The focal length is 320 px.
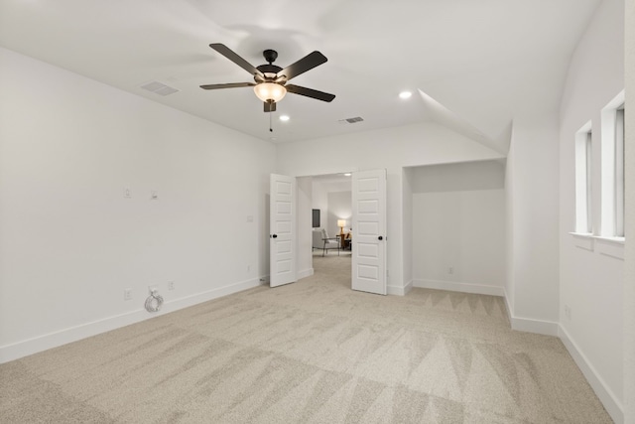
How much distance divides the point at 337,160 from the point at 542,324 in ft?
12.7

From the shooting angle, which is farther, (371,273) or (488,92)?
(371,273)

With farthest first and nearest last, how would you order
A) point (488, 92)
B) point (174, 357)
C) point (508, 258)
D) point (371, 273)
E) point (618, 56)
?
point (371, 273) → point (508, 258) → point (488, 92) → point (174, 357) → point (618, 56)

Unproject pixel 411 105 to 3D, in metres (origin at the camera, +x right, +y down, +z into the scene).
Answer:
(1.29, -1.47, 4.47)

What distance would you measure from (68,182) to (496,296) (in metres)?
6.07

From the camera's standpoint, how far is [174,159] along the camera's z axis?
15.1 ft

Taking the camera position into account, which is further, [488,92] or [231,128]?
[231,128]

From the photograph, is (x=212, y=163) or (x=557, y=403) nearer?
(x=557, y=403)

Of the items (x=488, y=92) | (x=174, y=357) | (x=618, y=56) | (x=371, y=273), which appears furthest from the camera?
(x=371, y=273)

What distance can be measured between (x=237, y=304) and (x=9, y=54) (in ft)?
12.3

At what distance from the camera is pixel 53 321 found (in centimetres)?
331

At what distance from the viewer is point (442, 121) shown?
4805mm

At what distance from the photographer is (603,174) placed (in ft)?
7.80

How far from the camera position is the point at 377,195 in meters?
5.45

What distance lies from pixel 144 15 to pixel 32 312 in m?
2.97

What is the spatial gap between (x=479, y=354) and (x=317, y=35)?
3279mm

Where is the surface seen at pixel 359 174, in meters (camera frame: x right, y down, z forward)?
(0.73, -0.66, 5.63)

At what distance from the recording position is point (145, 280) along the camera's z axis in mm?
4191

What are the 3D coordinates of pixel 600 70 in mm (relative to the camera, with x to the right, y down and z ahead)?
(2043, -1024, 2338)

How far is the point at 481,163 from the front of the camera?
546cm

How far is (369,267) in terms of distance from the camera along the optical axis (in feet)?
18.1

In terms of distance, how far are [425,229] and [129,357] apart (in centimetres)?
485

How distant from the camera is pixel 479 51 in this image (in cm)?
302
